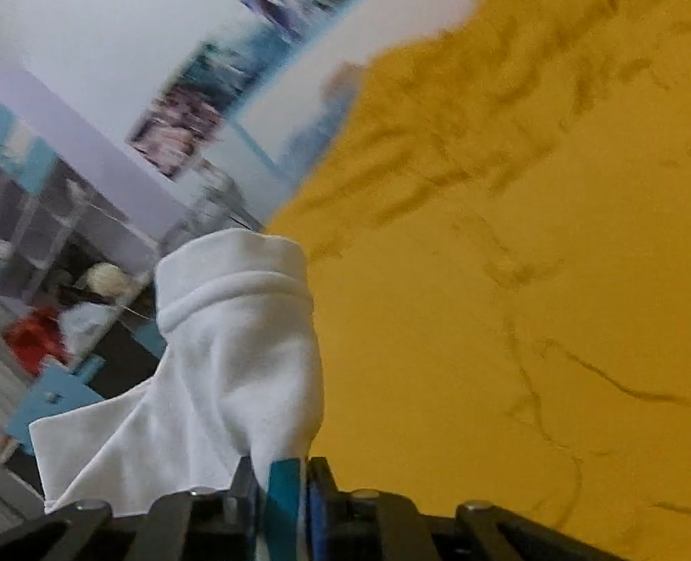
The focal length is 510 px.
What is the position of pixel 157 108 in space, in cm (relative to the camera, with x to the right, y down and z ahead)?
(-76.9, -74.9, 199.3)

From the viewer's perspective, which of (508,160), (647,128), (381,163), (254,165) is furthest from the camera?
(254,165)

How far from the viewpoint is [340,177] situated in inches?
48.41

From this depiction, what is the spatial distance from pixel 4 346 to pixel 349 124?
2334 millimetres

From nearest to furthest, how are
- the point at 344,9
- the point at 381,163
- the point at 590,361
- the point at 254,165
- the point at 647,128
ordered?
the point at 590,361, the point at 647,128, the point at 381,163, the point at 344,9, the point at 254,165

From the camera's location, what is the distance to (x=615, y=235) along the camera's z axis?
40.7 cm

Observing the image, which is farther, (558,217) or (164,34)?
(164,34)

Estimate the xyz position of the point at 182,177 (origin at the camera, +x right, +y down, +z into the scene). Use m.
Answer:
(-0.704, -0.469, 2.163)

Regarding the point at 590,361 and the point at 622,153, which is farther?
the point at 622,153

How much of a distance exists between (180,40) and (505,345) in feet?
6.099

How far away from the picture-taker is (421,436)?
0.408 metres

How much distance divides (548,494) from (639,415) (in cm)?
7.4

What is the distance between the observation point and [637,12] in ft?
2.443

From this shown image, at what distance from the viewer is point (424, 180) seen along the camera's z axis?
950mm

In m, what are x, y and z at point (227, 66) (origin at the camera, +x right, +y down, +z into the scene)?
(-0.427, -0.835, 1.826)

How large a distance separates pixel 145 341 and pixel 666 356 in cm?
221.2

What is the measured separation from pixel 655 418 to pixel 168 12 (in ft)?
6.676

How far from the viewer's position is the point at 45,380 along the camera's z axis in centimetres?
179.0

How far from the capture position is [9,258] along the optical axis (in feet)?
7.820

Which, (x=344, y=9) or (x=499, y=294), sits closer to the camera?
(x=499, y=294)

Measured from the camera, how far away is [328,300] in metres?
0.847

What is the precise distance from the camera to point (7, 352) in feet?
7.954

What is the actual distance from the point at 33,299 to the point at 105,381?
3.058ft
